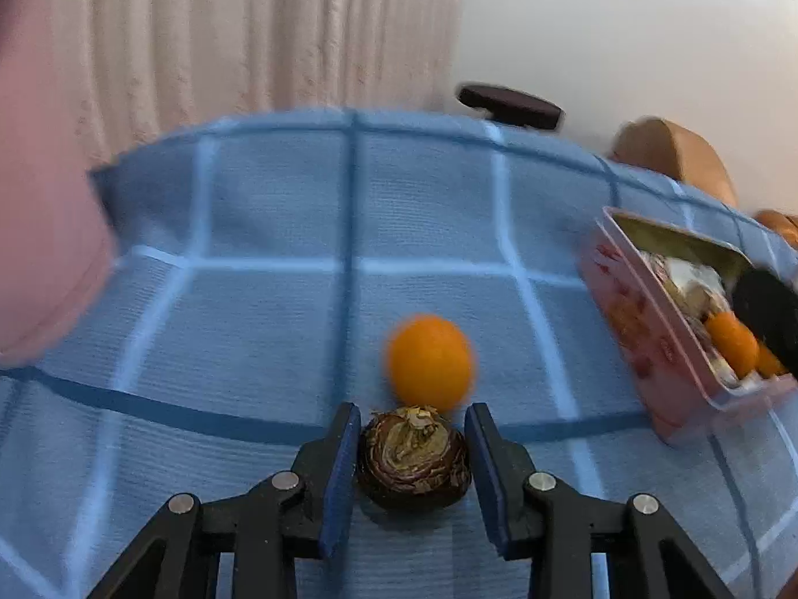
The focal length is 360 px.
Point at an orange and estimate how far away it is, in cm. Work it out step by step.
Location: (429, 357)
Edge pixels: (387, 354), (474, 370)
Apparent size = sqrt((474 - 387)^2 + (370 - 354)^2) = 88 px
Physical size: about 3.4 cm
Depth = focal length * physical size / apparent size = 360 * 3.4 / 88 = 13.9 cm
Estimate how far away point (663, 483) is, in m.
0.12
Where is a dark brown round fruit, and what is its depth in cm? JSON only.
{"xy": [410, 454], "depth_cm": 10.5}
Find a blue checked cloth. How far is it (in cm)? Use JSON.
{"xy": [279, 242], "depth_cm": 20.4}
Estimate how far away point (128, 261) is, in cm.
17.9
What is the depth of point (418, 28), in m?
1.43
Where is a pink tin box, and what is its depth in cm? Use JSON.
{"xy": [680, 389], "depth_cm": 13.2}
